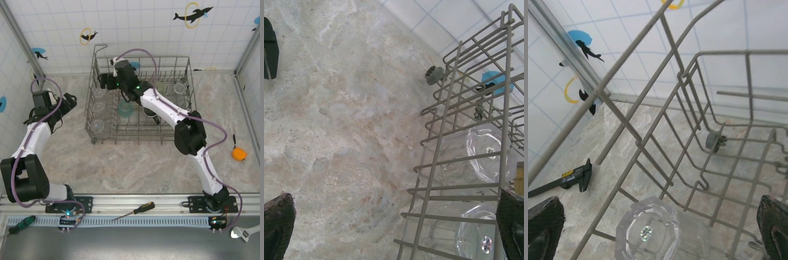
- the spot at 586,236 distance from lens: 169 millimeters
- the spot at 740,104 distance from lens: 410 millimeters
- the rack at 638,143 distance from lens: 189 millimeters
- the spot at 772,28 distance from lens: 275 millimeters
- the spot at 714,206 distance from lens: 303 millimeters
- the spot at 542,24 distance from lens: 452 millimeters
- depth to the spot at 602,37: 443 millimeters
